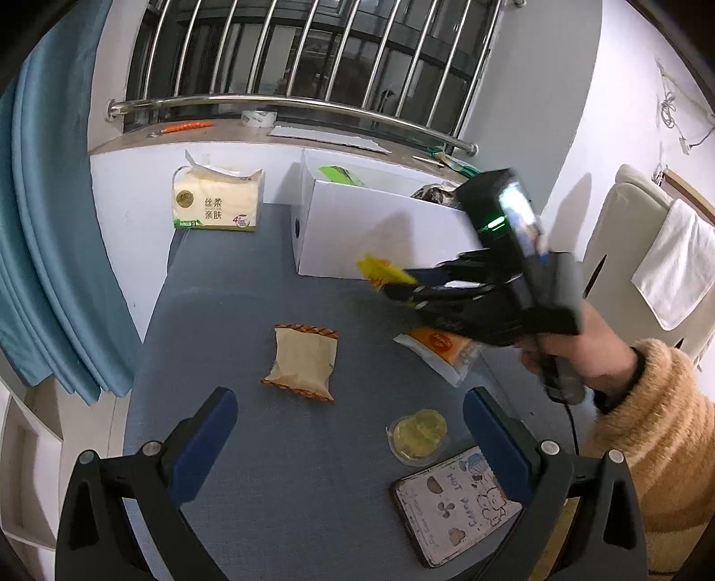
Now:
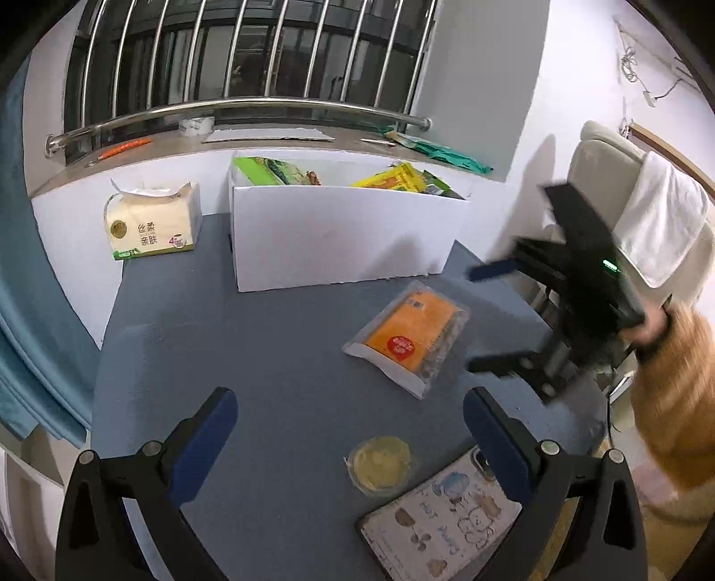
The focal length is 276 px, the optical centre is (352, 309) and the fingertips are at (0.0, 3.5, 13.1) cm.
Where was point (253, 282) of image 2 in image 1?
[313, 268]
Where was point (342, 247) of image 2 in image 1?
[399, 251]
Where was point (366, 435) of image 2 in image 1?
[406, 411]
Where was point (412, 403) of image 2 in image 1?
[447, 389]
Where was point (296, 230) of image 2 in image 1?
[362, 228]
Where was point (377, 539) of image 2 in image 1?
[409, 501]
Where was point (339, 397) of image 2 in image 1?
[386, 376]
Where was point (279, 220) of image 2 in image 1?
[349, 216]
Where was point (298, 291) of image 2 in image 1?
[352, 283]
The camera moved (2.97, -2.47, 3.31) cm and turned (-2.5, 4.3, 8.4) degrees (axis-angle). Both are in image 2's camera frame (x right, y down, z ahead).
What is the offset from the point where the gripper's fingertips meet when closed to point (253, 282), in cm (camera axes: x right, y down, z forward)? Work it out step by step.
Match in image 1: (313, 268)
Lens distortion: too large to triangulate
Depth ≈ 28.0 cm
Right of the camera ≈ -10.5 cm
Down from the camera ≈ -2.9 cm
Offset = (right, down, depth) - fingertips = (-10.5, -2.9, 28.0) - (0.0, 3.5, 13.1) = (-10.5, -6.4, 14.9) cm
Is that point where the fingertips would close? no
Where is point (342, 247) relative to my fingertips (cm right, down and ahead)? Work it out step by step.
Match in image 1: (399, 251)
Lens distortion: too large to triangulate
Depth ≈ 29.3 cm
Right of the camera = (x - centre x) * depth / focal length = (342 - 352) * 29.3 / 276 = -1.1 cm
Down from the camera = (y - centre y) * depth / focal length = (247 - 309) * 29.3 / 276 = -6.6 cm
Offset = (right, down, depth) - fingertips = (-1.1, -6.6, 29.3) - (0.0, 3.5, 13.1) = (-1.1, -10.1, 16.2) cm
Is that point where the fingertips would close? no
